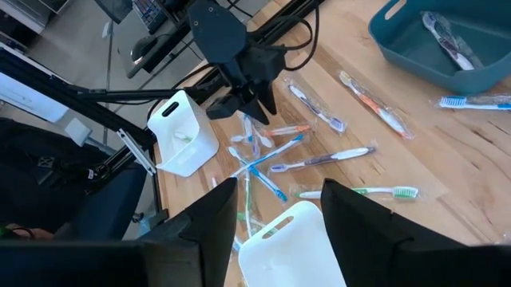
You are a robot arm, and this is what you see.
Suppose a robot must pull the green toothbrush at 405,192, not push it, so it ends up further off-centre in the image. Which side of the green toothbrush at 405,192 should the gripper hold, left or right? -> Right
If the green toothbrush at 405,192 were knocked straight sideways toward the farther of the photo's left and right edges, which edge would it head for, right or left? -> Left
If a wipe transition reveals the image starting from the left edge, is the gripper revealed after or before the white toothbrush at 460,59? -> Before
